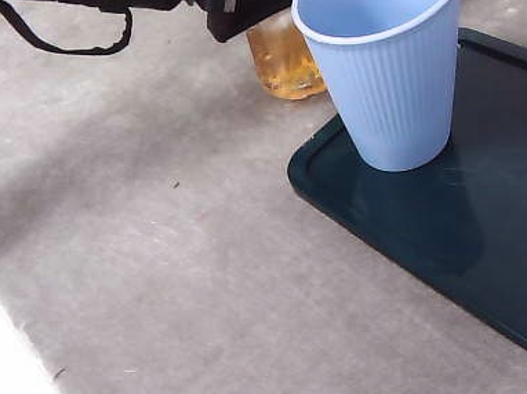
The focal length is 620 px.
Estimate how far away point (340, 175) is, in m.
0.397
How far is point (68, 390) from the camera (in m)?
0.383
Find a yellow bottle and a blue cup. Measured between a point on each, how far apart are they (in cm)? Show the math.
Yellow bottle: at (287, 73), depth ≈ 42.2 cm
Blue cup: at (377, 18), depth ≈ 35.6 cm
Offset in the image plane ≈ 4.7 cm
Depth offset = 42.2 − 35.6 = 6.6 cm
Distance = √(offset in the image plane² + depth offset²) = √(4.7² + 6.6²) = 8.1 cm
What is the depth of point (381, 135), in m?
0.353
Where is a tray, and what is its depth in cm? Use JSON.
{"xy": [502, 225], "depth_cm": 33.5}
